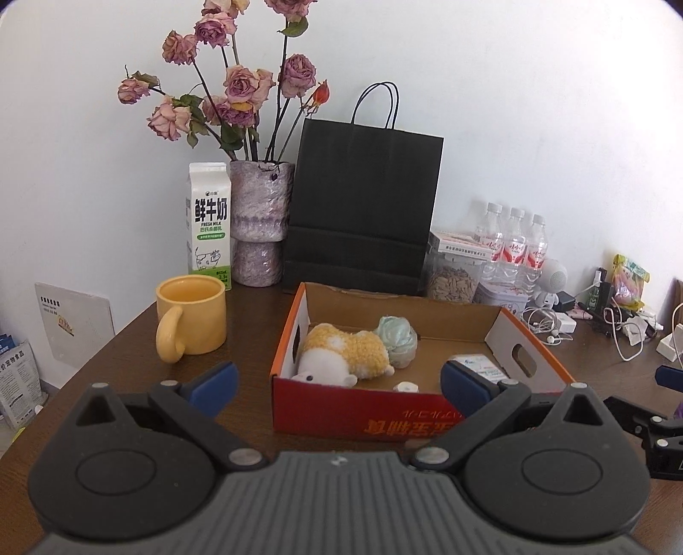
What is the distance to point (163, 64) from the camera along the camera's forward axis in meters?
0.541

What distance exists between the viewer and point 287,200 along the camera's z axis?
0.572m

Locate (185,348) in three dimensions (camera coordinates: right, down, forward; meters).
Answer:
(-0.196, 0.080, 0.368)

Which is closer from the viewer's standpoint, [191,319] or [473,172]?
[191,319]

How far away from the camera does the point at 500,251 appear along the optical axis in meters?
0.634

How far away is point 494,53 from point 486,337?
630mm

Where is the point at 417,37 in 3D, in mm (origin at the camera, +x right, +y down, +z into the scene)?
(169, -539, 525)

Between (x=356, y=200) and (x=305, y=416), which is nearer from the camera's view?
(x=305, y=416)

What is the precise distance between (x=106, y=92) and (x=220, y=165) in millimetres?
505

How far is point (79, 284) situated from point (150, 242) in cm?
35.4

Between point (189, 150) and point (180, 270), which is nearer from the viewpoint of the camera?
point (189, 150)

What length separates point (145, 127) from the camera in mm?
598

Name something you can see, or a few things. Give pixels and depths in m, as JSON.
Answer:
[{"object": "brown table", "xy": [251, 332], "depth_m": 0.452}, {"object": "black paper bag", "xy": [363, 204], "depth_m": 0.553}, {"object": "yellow-and-white plush toy", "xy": [342, 354], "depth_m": 0.344}, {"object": "milk carton", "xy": [208, 226], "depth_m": 0.513}, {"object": "red cardboard box", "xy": [363, 416], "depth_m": 0.268}, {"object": "yellow mug", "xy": [192, 315], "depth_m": 0.355}]

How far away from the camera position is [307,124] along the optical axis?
1.683 ft

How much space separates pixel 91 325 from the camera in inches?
31.06

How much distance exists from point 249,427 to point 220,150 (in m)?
0.577

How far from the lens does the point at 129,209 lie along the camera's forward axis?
0.668 metres

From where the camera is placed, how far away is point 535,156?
1.970 feet
